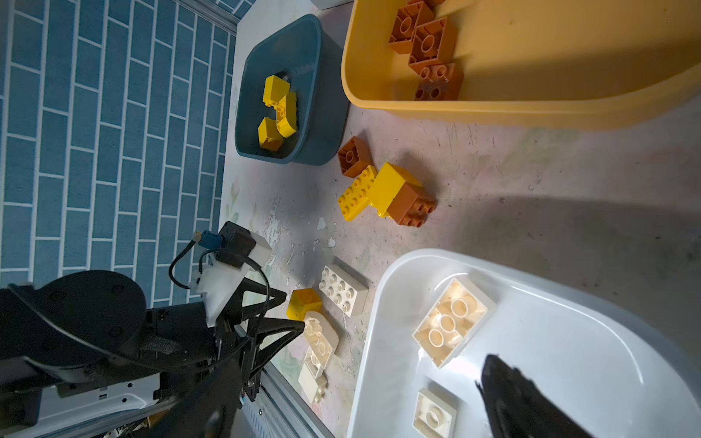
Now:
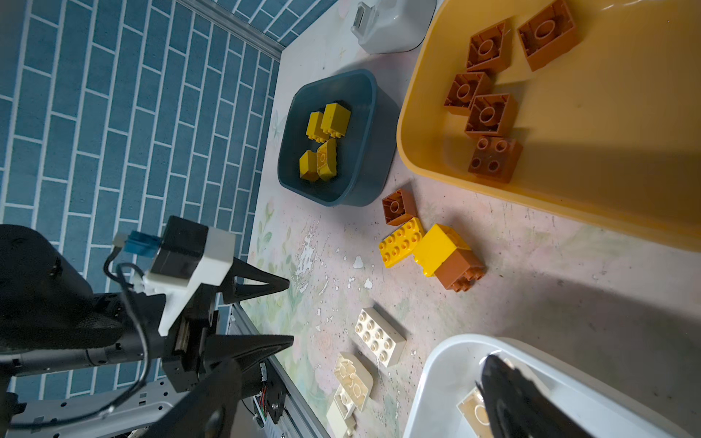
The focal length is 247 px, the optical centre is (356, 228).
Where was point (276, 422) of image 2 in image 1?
[253, 399]
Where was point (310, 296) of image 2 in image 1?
[278, 268]
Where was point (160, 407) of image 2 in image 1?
[124, 399]
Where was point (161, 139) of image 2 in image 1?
[108, 119]
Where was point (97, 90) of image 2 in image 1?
[23, 64]
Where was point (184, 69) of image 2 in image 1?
[128, 42]
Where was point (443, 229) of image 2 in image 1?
[394, 166]
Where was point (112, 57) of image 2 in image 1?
[38, 26]
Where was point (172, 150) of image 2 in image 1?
[123, 131]
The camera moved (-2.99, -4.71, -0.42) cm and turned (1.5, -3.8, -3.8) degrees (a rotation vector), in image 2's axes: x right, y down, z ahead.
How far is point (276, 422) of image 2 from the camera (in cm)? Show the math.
Match in image 1: (253, 399)
Lens distortion: small, but non-square pixels can throw off triangulation
Depth by eye: about 47.8 cm
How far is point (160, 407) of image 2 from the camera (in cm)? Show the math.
Match in image 1: (124, 399)
Lens distortion: small, but non-square pixels can throw off triangulation
Depth by eye: about 40.5 cm
